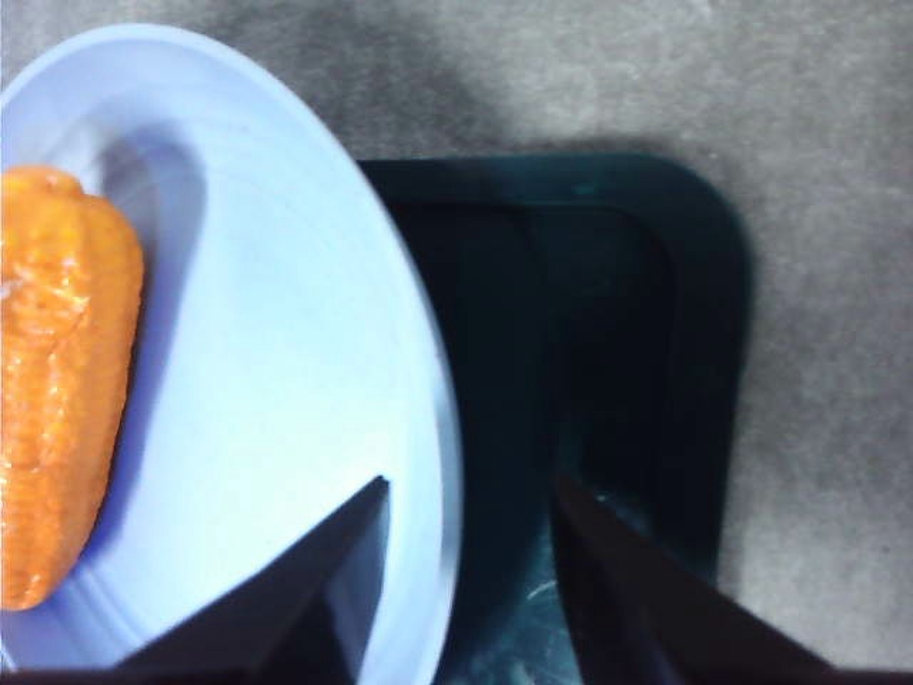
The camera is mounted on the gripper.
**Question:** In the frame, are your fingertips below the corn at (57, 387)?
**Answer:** yes

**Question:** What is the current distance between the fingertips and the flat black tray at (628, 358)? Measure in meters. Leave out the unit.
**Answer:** 0.040

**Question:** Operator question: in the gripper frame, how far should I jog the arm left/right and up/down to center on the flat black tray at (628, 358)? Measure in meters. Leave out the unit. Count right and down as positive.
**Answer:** (0.030, -0.024)

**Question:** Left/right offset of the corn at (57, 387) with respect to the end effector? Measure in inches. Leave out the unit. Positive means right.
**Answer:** -4.2

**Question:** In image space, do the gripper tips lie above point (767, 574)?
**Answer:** yes

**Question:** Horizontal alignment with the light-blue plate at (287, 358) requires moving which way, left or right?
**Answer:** left

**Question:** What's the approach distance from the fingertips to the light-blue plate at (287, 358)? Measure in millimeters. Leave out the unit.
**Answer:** 46

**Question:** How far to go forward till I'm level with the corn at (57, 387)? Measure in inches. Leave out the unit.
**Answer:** 1.8

